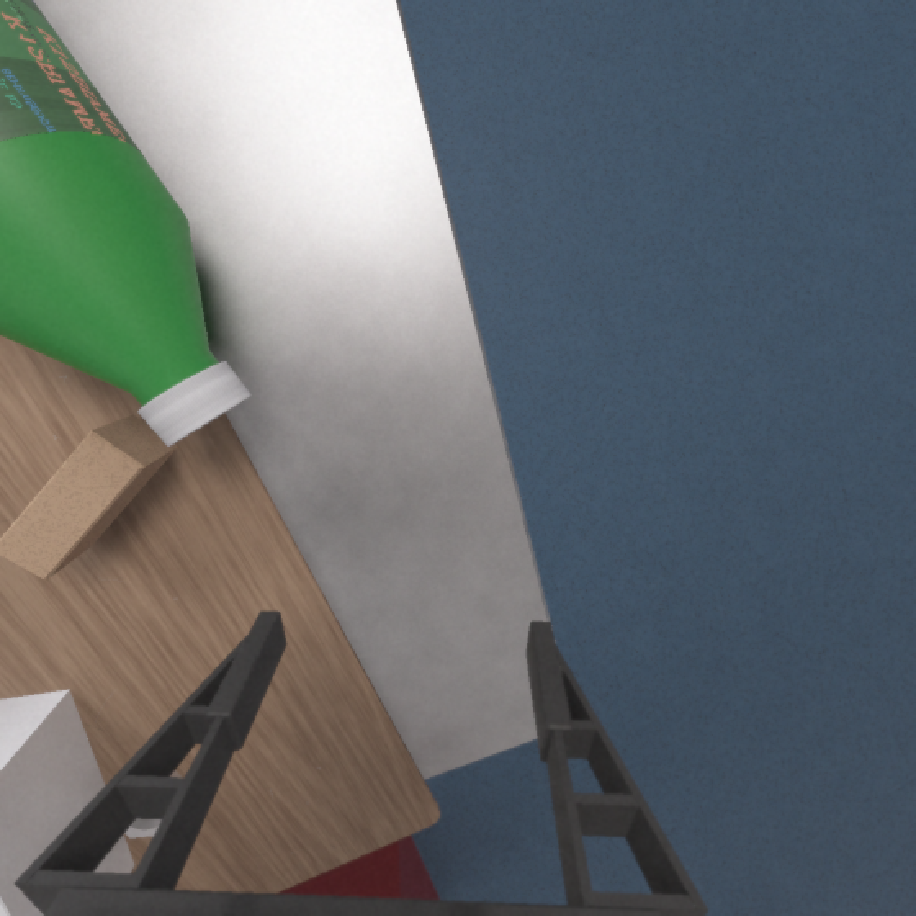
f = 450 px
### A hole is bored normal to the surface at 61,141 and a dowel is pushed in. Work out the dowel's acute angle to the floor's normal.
around 46°

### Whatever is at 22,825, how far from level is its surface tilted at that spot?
around 90°

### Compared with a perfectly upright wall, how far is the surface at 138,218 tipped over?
around 29°

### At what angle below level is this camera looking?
around 71°

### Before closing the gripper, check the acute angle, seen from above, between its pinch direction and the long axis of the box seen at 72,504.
around 48°

